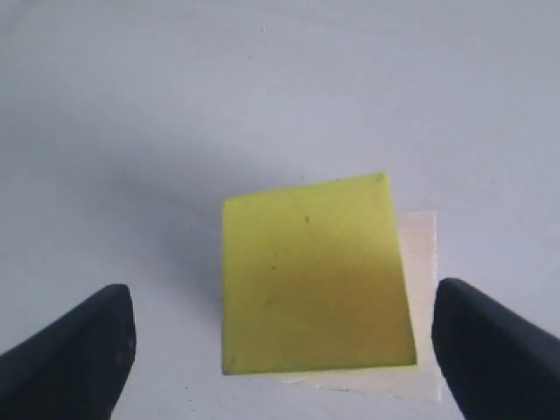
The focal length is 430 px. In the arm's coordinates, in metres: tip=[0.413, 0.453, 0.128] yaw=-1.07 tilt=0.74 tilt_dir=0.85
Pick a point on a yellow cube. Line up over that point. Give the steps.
Yellow cube: at (316, 301)
Spot straight below the gripper: (302, 319)
Offset right in the picture ≈ 0.004 m
Offset up in the picture ≈ 0.006 m
Picture right, in the arm's axes = (cos(yaw), sin(yaw)) = (cos(-1.07), sin(-1.07)) = (0.480, -0.877)
Picture up, in the arm's axes = (-sin(yaw), cos(yaw)) = (0.877, 0.480)
Move = offset right × picture right + offset up × picture up = 0.004 × (0.480, -0.877) + 0.006 × (0.877, 0.480) = (0.007, -0.001) m
New position = tip + move = (0.413, 0.453) + (0.007, -0.001) = (0.420, 0.452) m
Length of the move = √(0.007² + (-0.001)²) = 0.007 m
Lined up already (within 0.02 m)? 0.007 < 0.02, so yes
